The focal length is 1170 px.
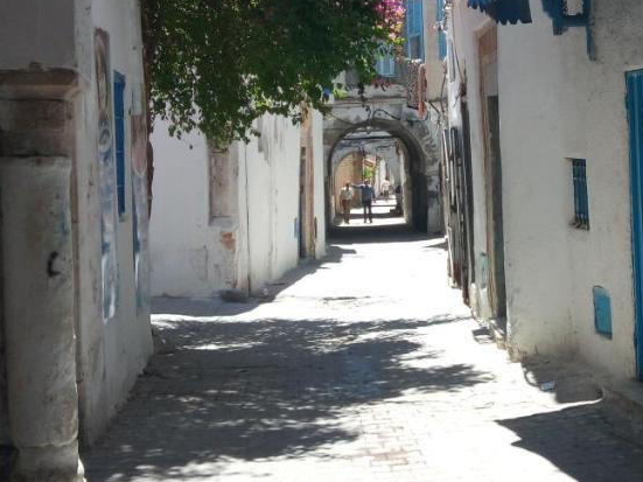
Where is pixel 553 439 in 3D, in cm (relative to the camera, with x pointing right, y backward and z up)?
(124, -622, -107)

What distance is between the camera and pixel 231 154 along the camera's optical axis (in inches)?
604

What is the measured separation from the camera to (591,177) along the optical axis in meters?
7.93

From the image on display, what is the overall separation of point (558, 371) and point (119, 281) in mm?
3127

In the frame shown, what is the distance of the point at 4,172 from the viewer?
4.70 m

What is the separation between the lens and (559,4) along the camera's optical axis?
7.84 metres

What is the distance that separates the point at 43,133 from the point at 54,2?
529 mm

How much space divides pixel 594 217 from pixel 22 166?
175 inches

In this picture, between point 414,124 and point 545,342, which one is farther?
point 414,124

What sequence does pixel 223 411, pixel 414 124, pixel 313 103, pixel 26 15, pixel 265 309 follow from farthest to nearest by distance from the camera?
1. pixel 414 124
2. pixel 265 309
3. pixel 313 103
4. pixel 223 411
5. pixel 26 15

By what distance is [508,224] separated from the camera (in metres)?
9.26

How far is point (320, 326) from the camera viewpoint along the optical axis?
497 inches

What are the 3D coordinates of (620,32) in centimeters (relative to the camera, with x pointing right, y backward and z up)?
(190, -726, 133)

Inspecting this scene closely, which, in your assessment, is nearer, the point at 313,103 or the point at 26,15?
the point at 26,15

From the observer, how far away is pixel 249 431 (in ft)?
23.3

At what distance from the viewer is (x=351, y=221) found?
148 feet

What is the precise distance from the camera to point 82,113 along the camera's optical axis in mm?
6235

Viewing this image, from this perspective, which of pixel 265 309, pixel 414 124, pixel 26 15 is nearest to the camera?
pixel 26 15

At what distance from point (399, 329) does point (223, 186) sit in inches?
164

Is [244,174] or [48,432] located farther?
[244,174]

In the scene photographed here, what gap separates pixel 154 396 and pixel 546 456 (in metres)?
3.39

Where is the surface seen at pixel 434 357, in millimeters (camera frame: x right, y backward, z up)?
(960, -9897, -989)

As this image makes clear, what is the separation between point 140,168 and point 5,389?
4.61m
